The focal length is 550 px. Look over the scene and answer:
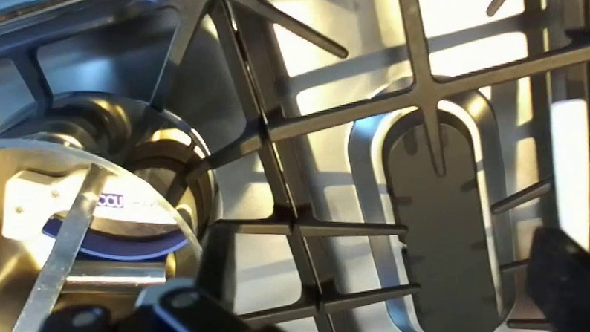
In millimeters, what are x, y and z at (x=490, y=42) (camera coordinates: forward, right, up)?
(395, 138, 87)

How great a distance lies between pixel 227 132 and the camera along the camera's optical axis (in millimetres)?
413

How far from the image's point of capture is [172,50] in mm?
339

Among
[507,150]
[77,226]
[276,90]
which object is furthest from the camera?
[507,150]

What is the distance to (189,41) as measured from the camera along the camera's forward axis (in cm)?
33.7

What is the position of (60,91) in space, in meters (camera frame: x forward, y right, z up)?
(0.395, -0.171, 0.054)

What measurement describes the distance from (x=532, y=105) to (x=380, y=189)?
0.437ft

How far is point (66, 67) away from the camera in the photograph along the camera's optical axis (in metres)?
0.388

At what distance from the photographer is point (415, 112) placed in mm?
413

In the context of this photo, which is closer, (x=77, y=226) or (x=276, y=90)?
(x=77, y=226)

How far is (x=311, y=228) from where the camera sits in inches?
15.45

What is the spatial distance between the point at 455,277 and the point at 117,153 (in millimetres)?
304

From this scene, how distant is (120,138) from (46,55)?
115 mm

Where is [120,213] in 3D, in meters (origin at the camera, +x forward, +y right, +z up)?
(0.363, -0.118, -0.032)

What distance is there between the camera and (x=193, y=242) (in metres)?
0.273

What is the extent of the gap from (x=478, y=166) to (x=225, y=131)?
7.90 inches

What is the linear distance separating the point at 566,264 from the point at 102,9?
29.7 centimetres

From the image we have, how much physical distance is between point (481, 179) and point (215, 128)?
215 millimetres

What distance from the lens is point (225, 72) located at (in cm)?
39.1

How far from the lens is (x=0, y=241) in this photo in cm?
37.2

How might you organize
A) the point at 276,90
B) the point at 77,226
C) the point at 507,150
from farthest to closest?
1. the point at 507,150
2. the point at 276,90
3. the point at 77,226

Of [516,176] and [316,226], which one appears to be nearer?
[316,226]

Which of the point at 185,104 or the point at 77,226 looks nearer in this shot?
the point at 77,226
